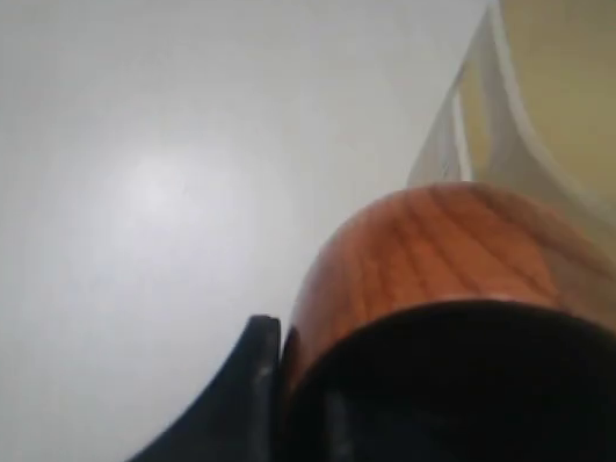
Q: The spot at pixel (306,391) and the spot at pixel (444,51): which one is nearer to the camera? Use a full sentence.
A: Of the spot at pixel (306,391) and the spot at pixel (444,51), nearest the camera position is the spot at pixel (306,391).
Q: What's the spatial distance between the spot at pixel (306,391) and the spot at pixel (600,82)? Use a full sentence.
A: As the crow flies, the spot at pixel (306,391) to the spot at pixel (600,82) is 35.8 centimeters.
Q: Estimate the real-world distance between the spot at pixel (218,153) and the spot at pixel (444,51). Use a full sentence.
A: The distance of the spot at pixel (218,153) from the spot at pixel (444,51) is about 27.1 centimeters.
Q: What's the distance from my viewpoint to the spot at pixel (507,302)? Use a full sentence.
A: The spot at pixel (507,302) has a depth from the camera of 8.2 centimeters.
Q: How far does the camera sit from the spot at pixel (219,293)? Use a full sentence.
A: Seen from the camera, the spot at pixel (219,293) lies at a depth of 34.0 centimeters.
